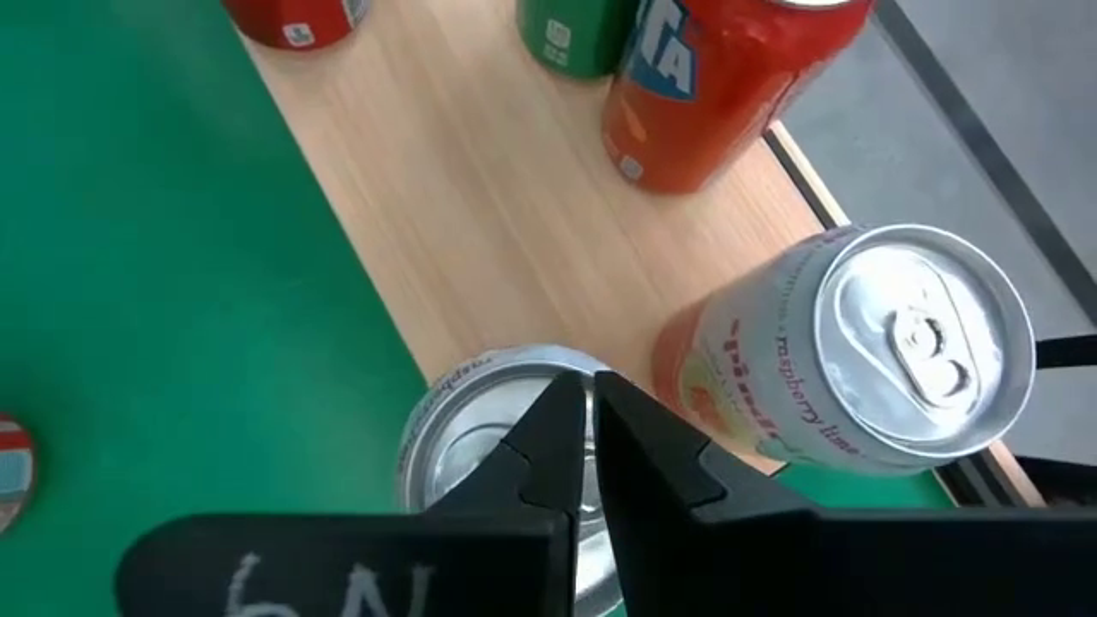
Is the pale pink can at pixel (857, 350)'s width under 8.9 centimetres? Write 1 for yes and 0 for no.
1

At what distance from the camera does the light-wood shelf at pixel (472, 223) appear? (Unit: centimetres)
It's 25.2 centimetres away.

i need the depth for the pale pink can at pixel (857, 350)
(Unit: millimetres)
That's 127 millimetres.

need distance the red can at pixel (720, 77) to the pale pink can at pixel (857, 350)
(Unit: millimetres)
It's about 92 millimetres.

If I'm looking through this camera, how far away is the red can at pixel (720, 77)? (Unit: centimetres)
16.9 centimetres.

